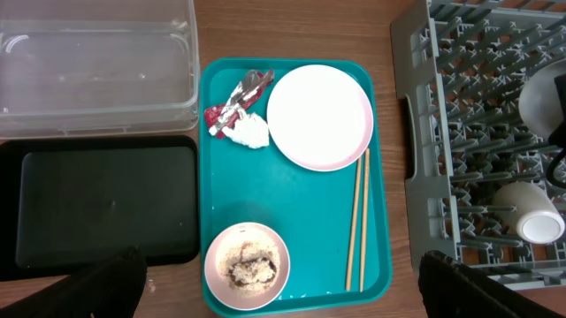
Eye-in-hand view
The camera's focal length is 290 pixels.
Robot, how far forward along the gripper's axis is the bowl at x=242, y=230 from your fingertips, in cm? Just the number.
26.4

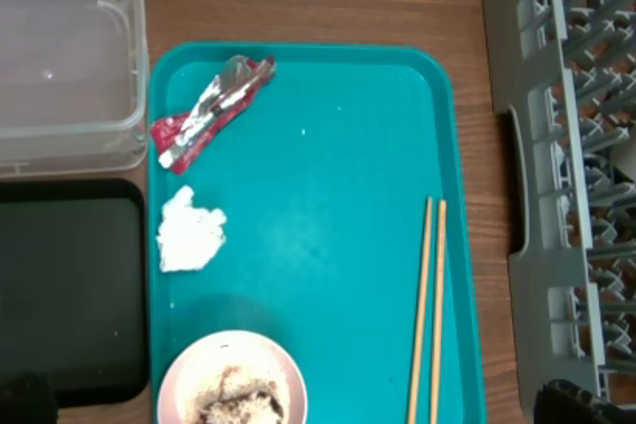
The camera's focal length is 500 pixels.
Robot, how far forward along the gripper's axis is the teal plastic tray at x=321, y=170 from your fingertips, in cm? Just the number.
39.8

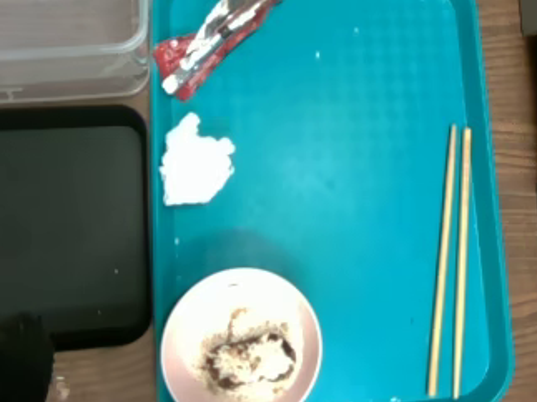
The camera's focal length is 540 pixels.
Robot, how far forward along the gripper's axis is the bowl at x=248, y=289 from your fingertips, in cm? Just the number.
26.8

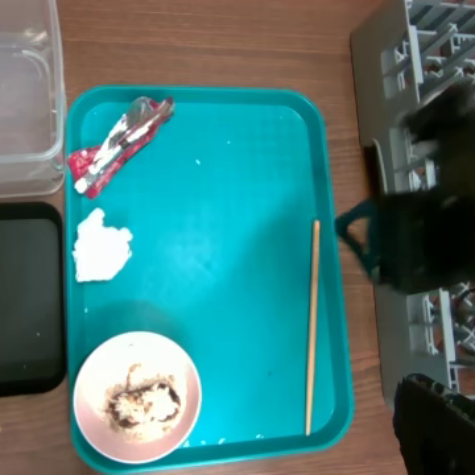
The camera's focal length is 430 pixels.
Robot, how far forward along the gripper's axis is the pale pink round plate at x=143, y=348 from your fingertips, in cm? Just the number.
27.0

